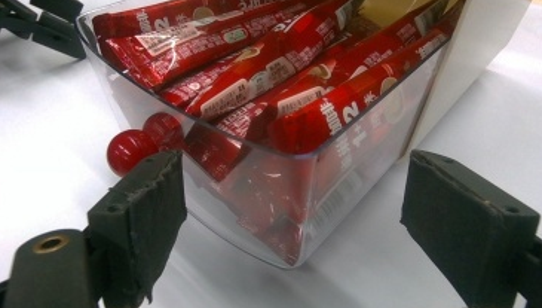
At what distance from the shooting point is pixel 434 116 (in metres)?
0.160

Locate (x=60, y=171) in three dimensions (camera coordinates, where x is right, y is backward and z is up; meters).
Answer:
(-0.119, -0.179, -0.010)

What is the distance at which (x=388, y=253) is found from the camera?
0.474ft

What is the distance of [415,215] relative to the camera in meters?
0.091

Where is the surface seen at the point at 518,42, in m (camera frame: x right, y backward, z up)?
(0.212, -0.275, 0.095)

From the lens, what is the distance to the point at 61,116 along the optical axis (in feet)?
0.699

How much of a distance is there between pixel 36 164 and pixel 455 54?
22.0cm

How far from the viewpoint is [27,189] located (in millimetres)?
171

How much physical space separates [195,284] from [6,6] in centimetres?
22.4

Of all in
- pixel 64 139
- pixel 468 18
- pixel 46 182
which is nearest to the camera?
pixel 468 18

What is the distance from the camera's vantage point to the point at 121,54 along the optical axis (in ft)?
0.464

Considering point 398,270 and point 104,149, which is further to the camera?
point 104,149

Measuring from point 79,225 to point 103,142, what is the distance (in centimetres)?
5.9

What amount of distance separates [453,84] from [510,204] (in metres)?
0.106

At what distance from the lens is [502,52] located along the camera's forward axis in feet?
0.861

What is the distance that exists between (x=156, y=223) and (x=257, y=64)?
3.75 inches

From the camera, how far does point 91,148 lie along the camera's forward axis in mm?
192

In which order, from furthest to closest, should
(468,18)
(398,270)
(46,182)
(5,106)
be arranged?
(5,106) → (46,182) → (398,270) → (468,18)

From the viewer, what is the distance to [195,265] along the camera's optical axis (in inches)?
5.57

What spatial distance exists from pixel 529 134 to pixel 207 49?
0.640 feet

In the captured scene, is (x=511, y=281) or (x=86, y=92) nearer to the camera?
(x=511, y=281)

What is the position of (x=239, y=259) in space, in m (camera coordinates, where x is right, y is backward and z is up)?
(-0.014, -0.143, -0.047)
